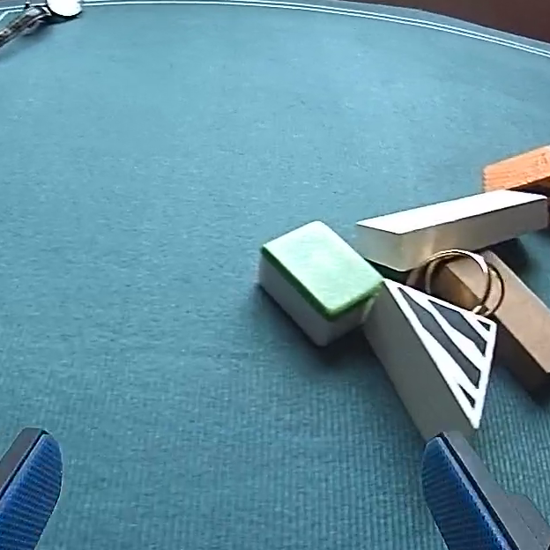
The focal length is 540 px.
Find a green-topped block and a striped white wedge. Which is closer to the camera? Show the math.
Green-topped block: pixel (319, 283), depth ≈ 18.2 cm
Striped white wedge: pixel (441, 356), depth ≈ 15.2 cm
Depths: 15.2 < 18.2
Closer: striped white wedge
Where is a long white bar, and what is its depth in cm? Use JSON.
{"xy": [449, 226], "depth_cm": 19.7}
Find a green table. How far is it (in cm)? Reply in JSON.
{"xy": [106, 263], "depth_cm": 21.0}
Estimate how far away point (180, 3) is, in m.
0.411
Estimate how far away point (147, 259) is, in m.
0.213
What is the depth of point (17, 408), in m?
0.165
